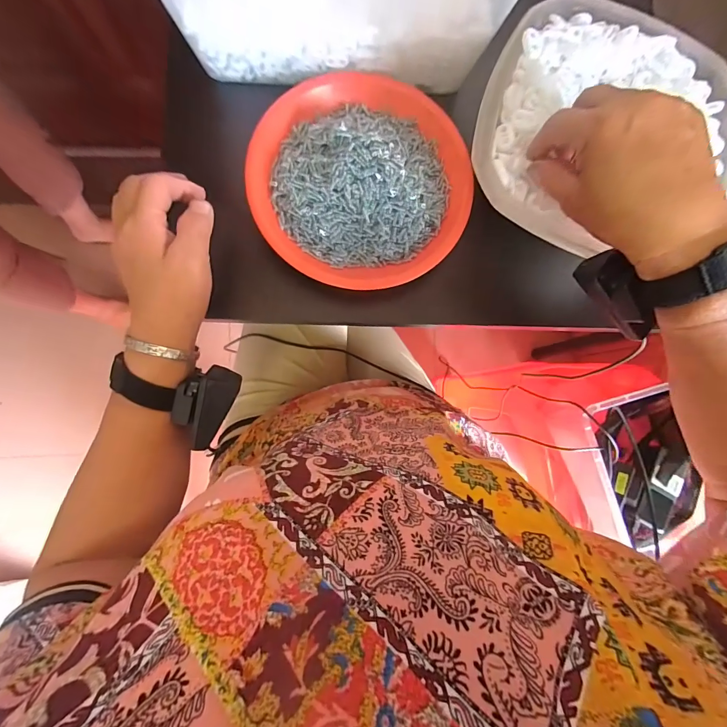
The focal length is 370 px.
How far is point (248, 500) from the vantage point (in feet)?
0.713

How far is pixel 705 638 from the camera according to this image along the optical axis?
176 mm

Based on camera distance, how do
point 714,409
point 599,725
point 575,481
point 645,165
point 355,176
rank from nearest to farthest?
1. point 599,725
2. point 645,165
3. point 714,409
4. point 355,176
5. point 575,481

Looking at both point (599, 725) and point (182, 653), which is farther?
point (182, 653)

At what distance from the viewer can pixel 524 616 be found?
0.530ft

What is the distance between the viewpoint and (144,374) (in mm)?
284

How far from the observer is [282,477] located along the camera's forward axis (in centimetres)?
23.6

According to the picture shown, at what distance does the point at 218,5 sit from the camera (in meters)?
0.289

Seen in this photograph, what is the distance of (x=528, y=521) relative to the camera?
20.2 cm

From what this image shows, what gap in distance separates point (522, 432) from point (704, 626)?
0.557 meters

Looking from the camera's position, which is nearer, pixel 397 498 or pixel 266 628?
pixel 266 628

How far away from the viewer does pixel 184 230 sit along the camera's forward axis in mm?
276

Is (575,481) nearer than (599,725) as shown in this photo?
No

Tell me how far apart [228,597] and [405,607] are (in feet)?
0.281

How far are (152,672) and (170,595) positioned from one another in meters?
0.031

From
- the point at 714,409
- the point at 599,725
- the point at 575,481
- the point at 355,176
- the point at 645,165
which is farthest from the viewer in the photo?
the point at 575,481

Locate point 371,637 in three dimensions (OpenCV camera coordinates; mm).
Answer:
(4, 119, 158)

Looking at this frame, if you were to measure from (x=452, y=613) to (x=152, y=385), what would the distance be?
257 millimetres

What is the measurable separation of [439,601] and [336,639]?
49 mm

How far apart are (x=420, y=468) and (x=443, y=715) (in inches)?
4.75

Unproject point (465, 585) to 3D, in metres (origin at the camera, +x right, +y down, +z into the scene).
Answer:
(0.048, 0.105, 0.172)

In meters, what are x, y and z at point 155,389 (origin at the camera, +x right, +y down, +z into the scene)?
(-0.165, 0.021, 0.293)

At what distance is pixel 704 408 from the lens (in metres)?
0.252
